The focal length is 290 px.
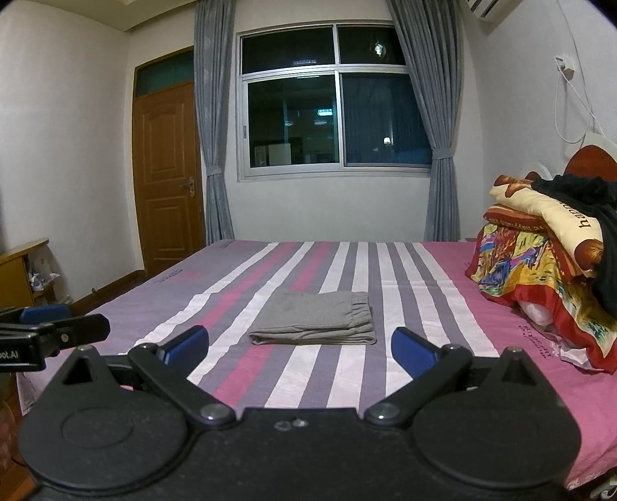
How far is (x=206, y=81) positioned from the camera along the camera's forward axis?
6.227 ft

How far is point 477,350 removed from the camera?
53.4 centimetres

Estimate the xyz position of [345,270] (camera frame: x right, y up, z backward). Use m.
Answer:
(0.161, -0.033, -1.126)

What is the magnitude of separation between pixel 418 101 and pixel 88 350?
2.37 meters

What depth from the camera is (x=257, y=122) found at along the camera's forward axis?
86.70 inches

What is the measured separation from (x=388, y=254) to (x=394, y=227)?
99.3 cm

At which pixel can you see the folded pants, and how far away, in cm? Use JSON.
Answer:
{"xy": [314, 324], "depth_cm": 67.6}

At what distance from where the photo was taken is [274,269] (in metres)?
1.17

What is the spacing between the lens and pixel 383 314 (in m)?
0.75

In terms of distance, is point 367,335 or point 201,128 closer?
point 367,335

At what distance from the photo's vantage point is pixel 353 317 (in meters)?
0.68

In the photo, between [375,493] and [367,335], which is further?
[367,335]

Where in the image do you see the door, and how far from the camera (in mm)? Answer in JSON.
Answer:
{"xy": [168, 177], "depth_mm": 2345}

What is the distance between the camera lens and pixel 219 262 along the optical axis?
1.30 meters

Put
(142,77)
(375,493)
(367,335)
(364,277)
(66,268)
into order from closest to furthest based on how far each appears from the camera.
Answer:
(375,493), (367,335), (364,277), (66,268), (142,77)

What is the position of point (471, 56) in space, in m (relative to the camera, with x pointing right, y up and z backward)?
(1.403, 1.721, -1.627)

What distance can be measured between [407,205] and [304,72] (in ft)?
4.59

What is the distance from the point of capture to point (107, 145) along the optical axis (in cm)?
202.0

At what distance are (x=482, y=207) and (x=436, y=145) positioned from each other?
648 millimetres
